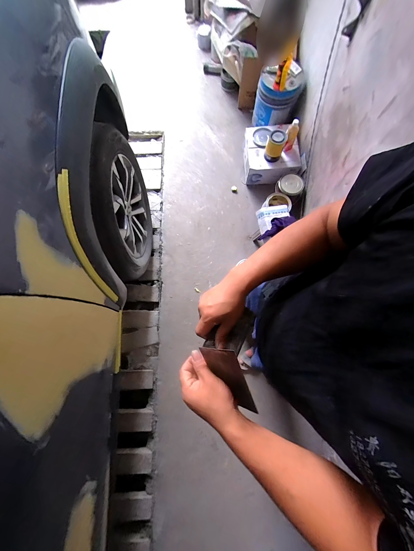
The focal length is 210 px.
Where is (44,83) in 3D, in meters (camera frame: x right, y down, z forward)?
(-0.794, -0.943, 1.013)

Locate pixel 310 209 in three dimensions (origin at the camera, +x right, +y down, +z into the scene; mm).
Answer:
(616, -391, 1231)

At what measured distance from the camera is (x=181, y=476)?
1.183 meters

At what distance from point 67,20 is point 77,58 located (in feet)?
1.745

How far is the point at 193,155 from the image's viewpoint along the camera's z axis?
165.3 centimetres

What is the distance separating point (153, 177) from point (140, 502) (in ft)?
6.749

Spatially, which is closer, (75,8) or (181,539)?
(75,8)

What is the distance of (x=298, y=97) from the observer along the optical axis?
1.262 m

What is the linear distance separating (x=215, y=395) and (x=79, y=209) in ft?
1.905

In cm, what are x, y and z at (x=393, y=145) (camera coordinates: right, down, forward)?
(62.5, -43.5, 69.2)

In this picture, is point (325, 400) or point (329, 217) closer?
point (325, 400)

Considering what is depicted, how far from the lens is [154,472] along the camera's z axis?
1.169 m

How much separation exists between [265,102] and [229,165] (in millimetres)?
453

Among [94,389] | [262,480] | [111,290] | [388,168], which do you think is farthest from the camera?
[94,389]

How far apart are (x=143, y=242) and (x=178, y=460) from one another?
4.247 ft

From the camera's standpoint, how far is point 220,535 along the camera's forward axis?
1111 mm

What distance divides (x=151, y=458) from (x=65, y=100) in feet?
5.431

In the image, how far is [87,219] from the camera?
618mm

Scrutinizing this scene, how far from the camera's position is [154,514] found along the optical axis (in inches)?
45.21

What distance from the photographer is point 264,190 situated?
5.161 feet

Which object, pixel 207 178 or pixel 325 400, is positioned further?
pixel 207 178

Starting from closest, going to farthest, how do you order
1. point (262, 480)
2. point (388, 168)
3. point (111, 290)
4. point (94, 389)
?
point (388, 168) → point (262, 480) → point (111, 290) → point (94, 389)

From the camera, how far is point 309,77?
1443 millimetres
